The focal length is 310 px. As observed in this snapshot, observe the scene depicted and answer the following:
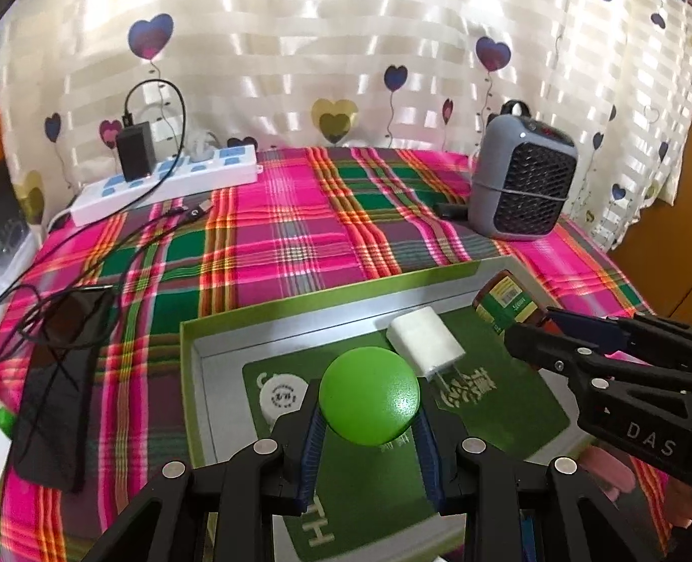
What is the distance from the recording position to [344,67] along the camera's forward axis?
35.9 cm

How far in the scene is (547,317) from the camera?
5.53 inches

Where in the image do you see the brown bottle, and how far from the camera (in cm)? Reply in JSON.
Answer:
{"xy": [504, 303], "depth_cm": 14.9}

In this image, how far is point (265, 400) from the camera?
14.0cm

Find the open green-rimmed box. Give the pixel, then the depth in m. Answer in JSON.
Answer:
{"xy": [316, 303], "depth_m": 0.179}

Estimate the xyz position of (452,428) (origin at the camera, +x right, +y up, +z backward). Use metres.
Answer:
(0.031, -0.043, -0.078)

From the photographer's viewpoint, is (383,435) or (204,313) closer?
(383,435)

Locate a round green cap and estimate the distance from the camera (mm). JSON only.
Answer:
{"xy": [370, 396], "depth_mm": 92}

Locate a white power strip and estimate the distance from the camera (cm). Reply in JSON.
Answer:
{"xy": [169, 186], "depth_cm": 30.5}

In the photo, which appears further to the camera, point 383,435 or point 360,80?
point 360,80

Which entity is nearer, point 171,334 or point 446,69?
point 171,334

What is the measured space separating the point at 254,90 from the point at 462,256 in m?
0.343

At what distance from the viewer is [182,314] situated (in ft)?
0.640

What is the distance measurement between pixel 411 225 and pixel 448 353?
15.4 cm

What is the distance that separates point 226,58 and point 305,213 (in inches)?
9.89

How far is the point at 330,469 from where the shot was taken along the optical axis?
0.435 feet

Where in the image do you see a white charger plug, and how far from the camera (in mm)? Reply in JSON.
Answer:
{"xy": [424, 343], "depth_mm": 171}

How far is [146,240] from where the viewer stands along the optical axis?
0.844 ft

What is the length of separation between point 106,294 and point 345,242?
0.206 metres

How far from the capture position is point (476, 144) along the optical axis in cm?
50.7

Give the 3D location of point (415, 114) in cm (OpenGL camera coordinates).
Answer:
(10.7, 26.9, -43.7)

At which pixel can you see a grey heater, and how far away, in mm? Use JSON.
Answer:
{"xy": [522, 182], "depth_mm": 244}

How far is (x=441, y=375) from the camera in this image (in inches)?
6.94
